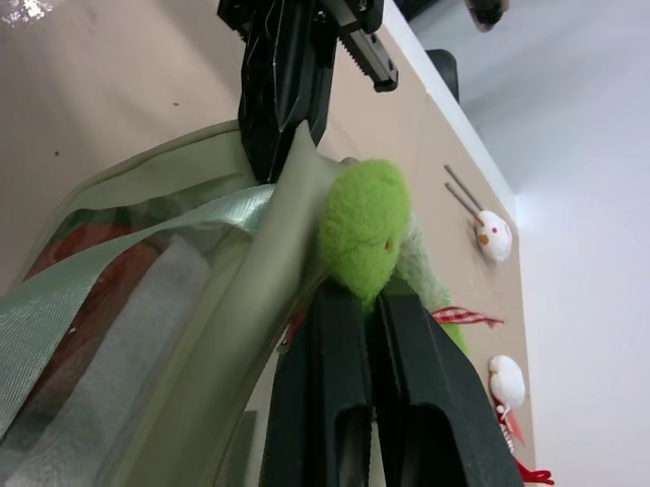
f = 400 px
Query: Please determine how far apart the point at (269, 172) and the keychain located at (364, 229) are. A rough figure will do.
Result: 6 cm
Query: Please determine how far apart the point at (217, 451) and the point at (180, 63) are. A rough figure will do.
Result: 29 cm
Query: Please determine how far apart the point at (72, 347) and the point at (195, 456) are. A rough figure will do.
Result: 8 cm
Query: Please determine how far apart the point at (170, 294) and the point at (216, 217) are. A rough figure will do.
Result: 3 cm
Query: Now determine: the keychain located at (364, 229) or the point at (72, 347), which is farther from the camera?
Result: the point at (72, 347)
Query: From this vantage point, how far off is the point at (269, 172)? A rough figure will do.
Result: 13 cm
